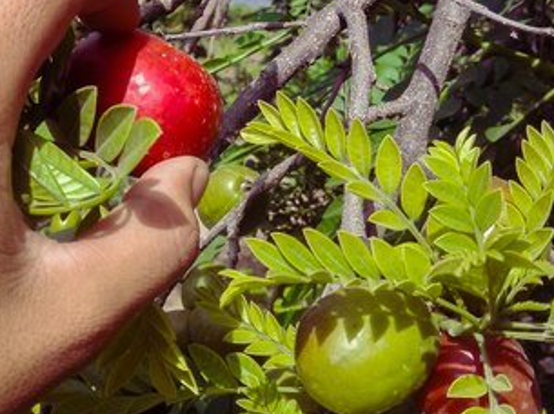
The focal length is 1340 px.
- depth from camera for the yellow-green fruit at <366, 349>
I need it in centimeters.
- Around 33.0 cm
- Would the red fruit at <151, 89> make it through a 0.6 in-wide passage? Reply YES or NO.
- NO
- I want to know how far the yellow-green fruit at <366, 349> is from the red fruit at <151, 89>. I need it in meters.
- Around 0.085 m
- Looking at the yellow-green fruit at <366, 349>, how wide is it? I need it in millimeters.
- Around 36 mm
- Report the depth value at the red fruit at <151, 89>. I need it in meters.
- Around 0.348 m
